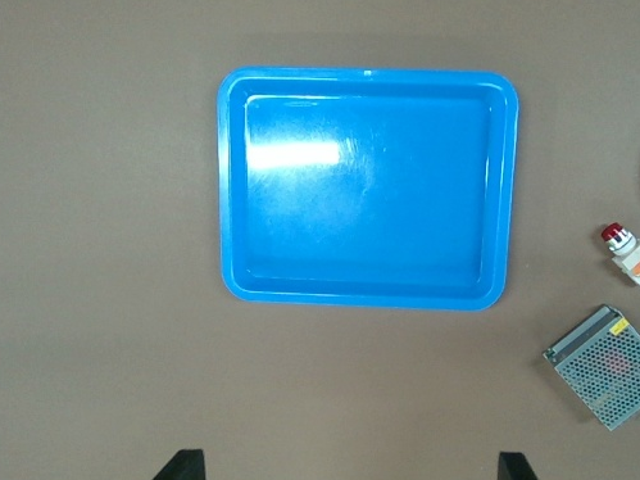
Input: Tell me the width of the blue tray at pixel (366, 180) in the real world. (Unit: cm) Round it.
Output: ~33 cm
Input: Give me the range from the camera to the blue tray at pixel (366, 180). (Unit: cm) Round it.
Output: ~58 cm
